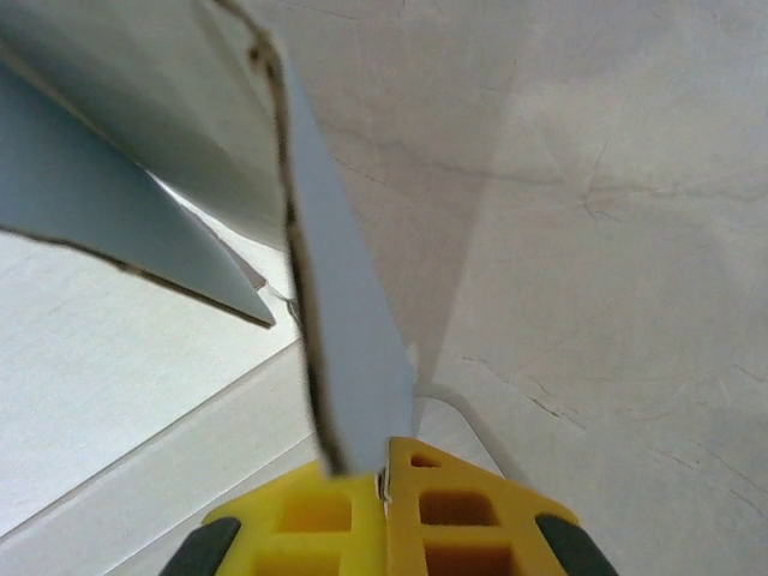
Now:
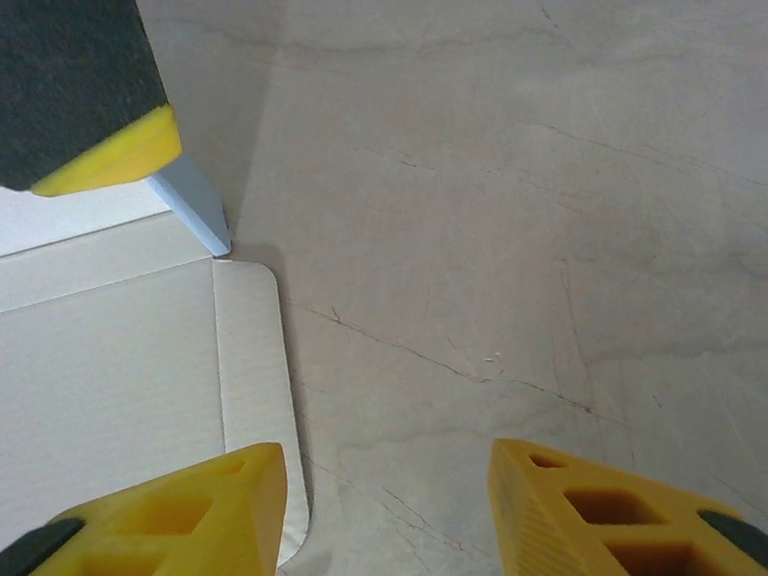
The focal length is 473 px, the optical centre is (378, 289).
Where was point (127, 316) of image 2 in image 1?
[117, 556]
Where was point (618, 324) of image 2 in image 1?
out of view
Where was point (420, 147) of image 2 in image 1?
[567, 380]
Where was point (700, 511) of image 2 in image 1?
on the gripper
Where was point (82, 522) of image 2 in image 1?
on the gripper
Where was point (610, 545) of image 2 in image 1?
on the gripper
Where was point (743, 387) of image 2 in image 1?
out of view
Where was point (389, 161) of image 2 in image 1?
[514, 394]
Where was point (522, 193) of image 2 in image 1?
[735, 522]
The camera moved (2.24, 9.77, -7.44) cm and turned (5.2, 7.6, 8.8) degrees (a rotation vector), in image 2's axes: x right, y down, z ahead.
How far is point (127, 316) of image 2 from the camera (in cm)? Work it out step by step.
Same point in image 1: (117, 556)
Lens distortion: small
With the camera's turn undone = (117, 556) rotated by (-5.2, -7.6, -8.8) degrees = (63, 691)
Disparity in y = 691 - 316 = 375 px
Pixels from centre = 691 - 289 = 402 px
Depth = (focal length * move down - pixels from centre * move ahead) / disparity = (473 * 9.77 - 402 * (-7.44)) / 375 = (4621.21 - (-2990.88)) / 375 = 7612.09 / 375 = 20.3 cm
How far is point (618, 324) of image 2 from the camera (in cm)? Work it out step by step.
Same point in image 1: out of view, so can't triangulate
Depth ~ 17.2 cm
